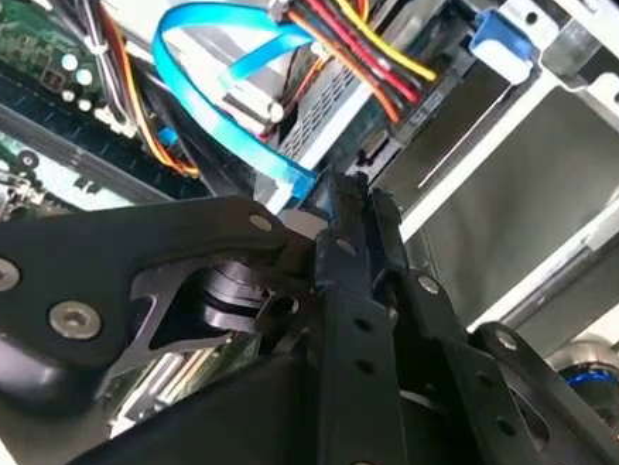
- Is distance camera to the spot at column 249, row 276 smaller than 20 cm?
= yes
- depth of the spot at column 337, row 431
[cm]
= 6.8
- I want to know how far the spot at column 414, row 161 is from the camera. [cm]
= 17.4
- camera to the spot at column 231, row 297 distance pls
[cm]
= 10.7
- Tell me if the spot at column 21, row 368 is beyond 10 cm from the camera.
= no
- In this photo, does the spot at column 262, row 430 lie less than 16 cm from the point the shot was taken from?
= yes
